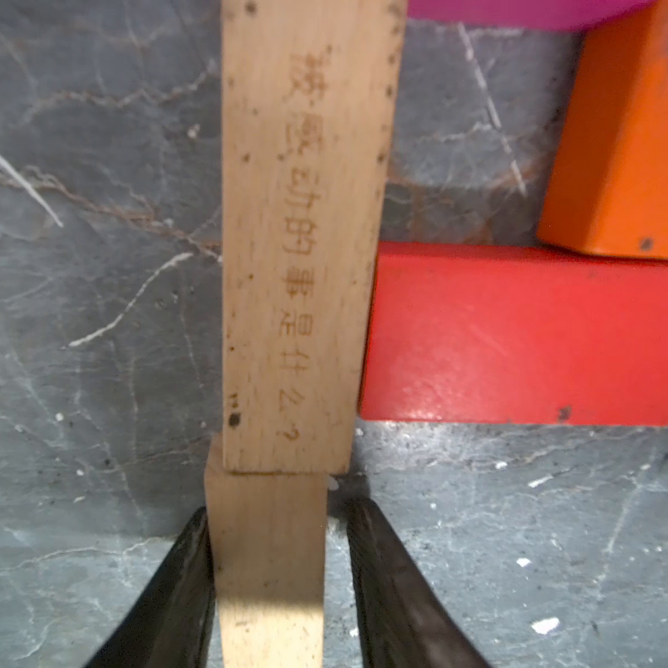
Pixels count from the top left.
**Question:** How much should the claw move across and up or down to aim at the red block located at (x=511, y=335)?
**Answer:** 3.8 cm right, then 5.7 cm up

